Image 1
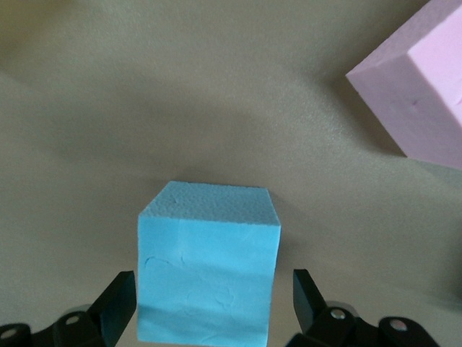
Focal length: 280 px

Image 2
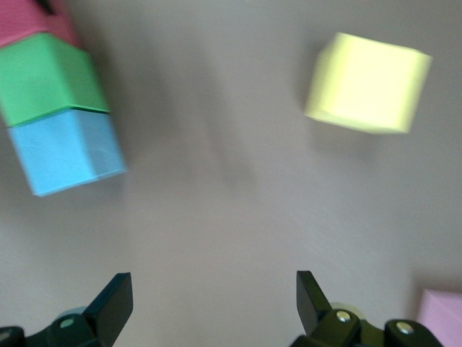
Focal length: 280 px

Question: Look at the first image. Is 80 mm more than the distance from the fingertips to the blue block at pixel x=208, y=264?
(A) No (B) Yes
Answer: B

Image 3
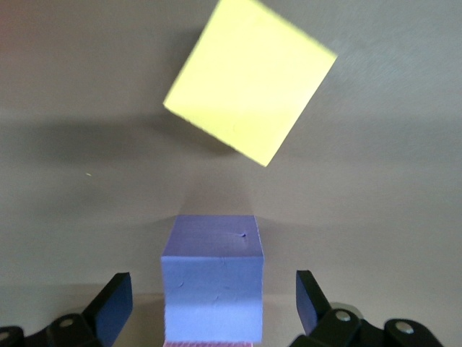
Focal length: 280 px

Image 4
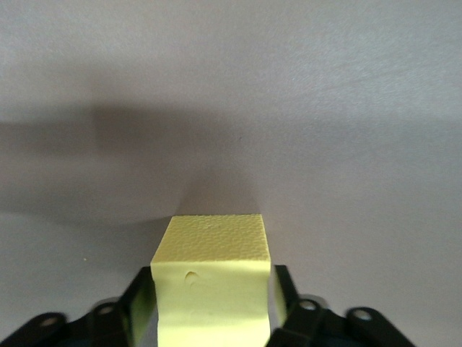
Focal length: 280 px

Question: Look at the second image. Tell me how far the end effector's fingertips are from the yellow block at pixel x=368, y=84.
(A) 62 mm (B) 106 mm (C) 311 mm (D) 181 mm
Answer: D

